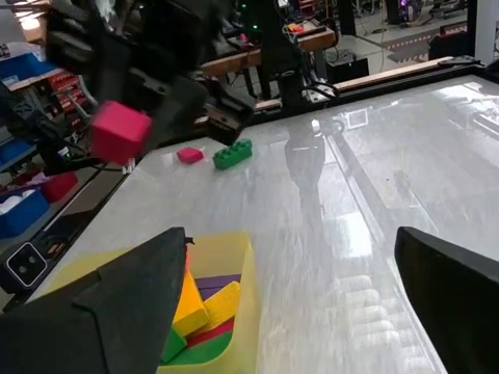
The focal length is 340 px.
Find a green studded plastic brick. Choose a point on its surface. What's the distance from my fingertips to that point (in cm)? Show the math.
Where the fingertips would meet: pixel (289, 246), depth ≈ 10.9 cm
Green studded plastic brick: pixel (232, 155), depth ≈ 60.4 cm
Ahead = object depth - fingertip depth = 60.4 - 10.9 = 49.5 cm
Right of the fingertips ≈ -5.2 cm
Down from the fingertips ≈ -7.6 cm
Total distance = √(ahead² + right² + down²) = √(49.5² + (-5.2)² + (-7.6)²) = 50.3 cm
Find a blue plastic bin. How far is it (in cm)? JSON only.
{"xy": [24, 67], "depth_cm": 304.4}
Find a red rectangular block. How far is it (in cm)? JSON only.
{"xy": [114, 133], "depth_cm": 21.0}
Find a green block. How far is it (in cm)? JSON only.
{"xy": [207, 349], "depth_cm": 23.6}
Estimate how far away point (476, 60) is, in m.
0.707
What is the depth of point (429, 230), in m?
0.342
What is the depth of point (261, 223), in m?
0.429
